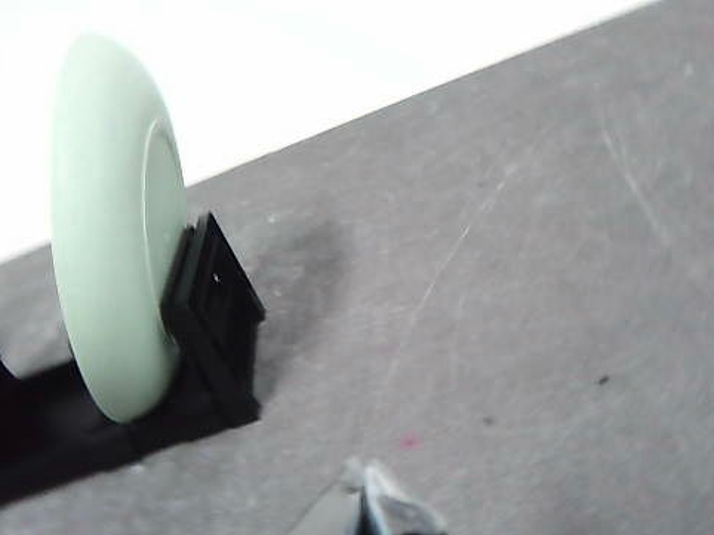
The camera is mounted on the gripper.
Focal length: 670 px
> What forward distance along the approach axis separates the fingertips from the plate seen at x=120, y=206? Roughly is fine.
Around 17 centimeters
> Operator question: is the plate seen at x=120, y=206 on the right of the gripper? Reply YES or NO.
NO
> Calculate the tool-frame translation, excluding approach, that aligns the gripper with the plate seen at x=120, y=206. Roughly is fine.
10 centimeters to the left, then 3 centimeters up
